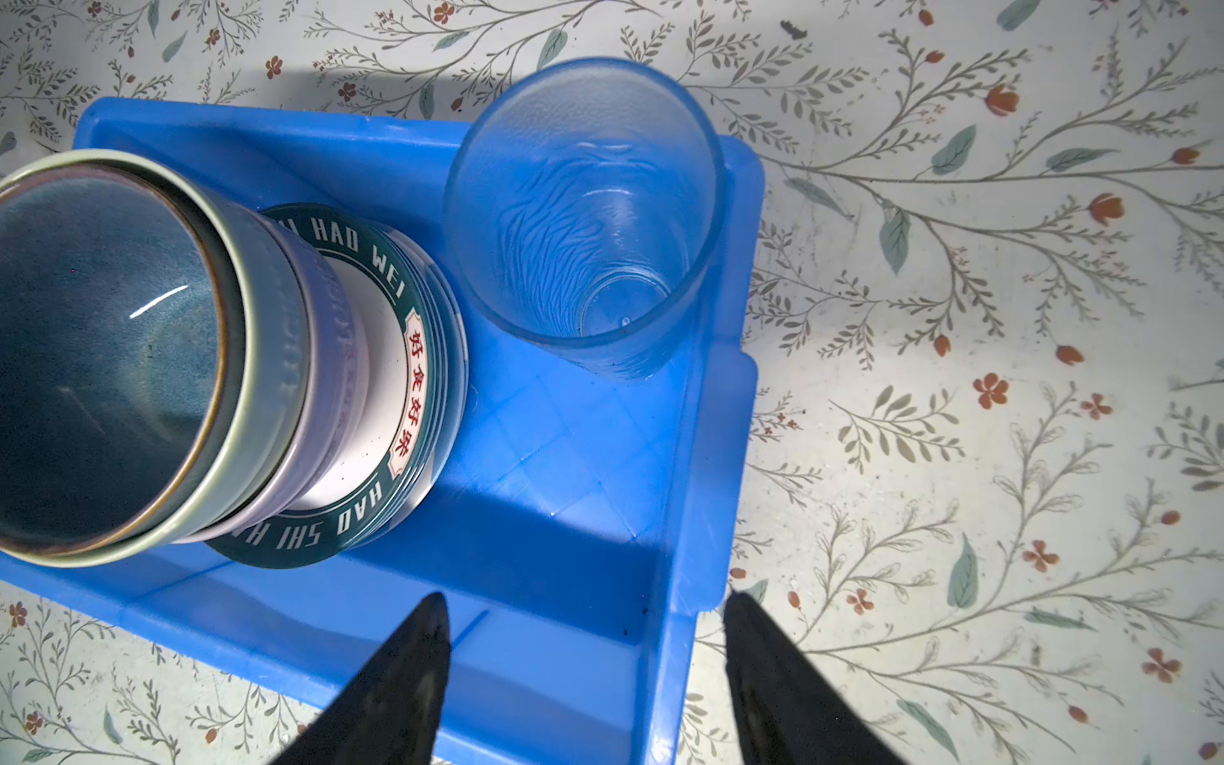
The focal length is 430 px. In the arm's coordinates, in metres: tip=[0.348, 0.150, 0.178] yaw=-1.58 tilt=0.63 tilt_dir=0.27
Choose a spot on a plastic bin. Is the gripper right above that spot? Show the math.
Plastic bin: at (716, 464)
Where the gripper would land: (639, 505)
Offset right in the image ≈ 0.036 m
Offset up in the image ≈ 0.027 m
Image right, in the arm's axes = (cos(yaw), sin(yaw)) = (cos(-1.58), sin(-1.58)) = (-0.009, -1.000)
Image up, in the arm's axes = (-sin(yaw), cos(yaw)) = (1.000, -0.009)
Move = offset right × image right + offset up × image up = 0.036 × (-0.009, -1.000) + 0.027 × (1.000, -0.009) = (0.027, -0.036) m
New position = tip + move = (0.348, 0.150) + (0.027, -0.036) = (0.375, 0.114) m
Length of the move = √(0.027² + (-0.036)²) = 0.045 m
Lined up (within 0.02 m)? 0.045 ≥ 0.02, so no
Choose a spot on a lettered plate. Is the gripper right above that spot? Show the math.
Lettered plate: at (370, 251)
Where the gripper would land: (639, 505)
Offset right in the image ≈ -0.149 m
Offset up in the image ≈ 0.138 m
Image right, in the arm's axes = (cos(yaw), sin(yaw)) = (cos(-1.58), sin(-1.58)) = (-0.009, -1.000)
Image up, in the arm's axes = (-sin(yaw), cos(yaw)) = (1.000, -0.009)
Move = offset right × image right + offset up × image up = -0.149 × (-0.009, -1.000) + 0.138 × (1.000, -0.009) = (0.139, 0.148) m
New position = tip + move = (0.348, 0.150) + (0.139, 0.148) = (0.487, 0.298) m
Length of the move = √(0.139² + 0.148²) = 0.203 m
Lined up (within 0.02 m)? 0.203 ≥ 0.02, so no
